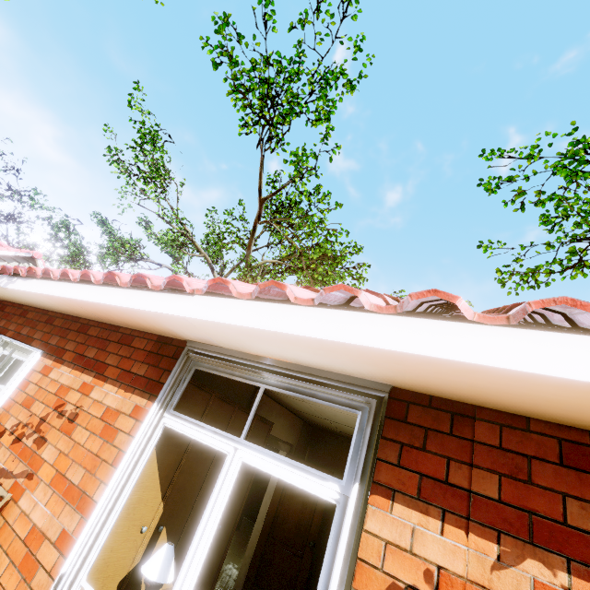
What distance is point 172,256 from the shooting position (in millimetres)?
28344

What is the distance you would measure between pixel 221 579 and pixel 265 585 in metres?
0.79

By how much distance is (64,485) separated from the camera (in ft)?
8.56

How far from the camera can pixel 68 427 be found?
9.86 ft

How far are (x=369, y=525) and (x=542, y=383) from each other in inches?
46.0

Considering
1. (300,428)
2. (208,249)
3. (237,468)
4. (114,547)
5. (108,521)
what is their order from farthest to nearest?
(208,249) → (300,428) → (114,547) → (108,521) → (237,468)

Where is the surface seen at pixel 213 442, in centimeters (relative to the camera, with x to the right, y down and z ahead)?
(-64, 116, 233)

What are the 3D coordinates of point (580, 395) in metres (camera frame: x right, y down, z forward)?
(1.20, 0.43, 1.24)

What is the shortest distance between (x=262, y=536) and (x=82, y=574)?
371cm

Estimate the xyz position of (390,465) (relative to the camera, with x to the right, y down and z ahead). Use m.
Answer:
(0.57, 1.01, 1.76)

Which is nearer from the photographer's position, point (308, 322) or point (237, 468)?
point (308, 322)

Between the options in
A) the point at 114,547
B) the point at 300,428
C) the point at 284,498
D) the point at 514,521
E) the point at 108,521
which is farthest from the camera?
the point at 300,428

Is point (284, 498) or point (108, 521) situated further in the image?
point (284, 498)

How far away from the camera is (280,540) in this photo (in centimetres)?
500

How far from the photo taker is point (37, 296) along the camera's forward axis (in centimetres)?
391

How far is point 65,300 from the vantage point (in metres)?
3.48

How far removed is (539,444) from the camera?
155 centimetres

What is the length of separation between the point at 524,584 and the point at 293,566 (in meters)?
4.79

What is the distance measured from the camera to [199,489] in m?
3.28

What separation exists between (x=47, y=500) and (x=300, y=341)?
2.76 meters

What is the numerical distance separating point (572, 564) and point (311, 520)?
4738mm

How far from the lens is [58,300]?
3600 mm

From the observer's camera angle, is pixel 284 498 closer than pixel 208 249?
Yes
